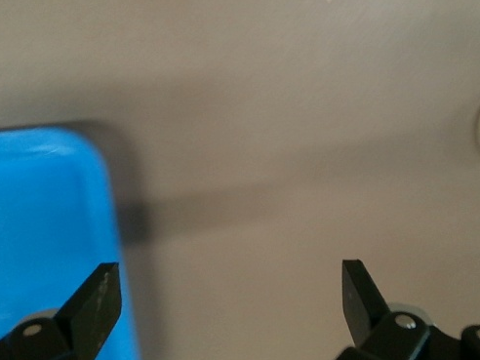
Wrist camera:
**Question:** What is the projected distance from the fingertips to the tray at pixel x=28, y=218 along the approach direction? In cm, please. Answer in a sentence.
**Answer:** Along the gripper's pointing direction, the tray at pixel x=28, y=218 lies ahead of the fingertips by 11.3 cm.

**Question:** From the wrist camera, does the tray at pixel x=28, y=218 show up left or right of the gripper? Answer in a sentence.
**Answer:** To bring the tool in line with the tray at pixel x=28, y=218, nudge it left.

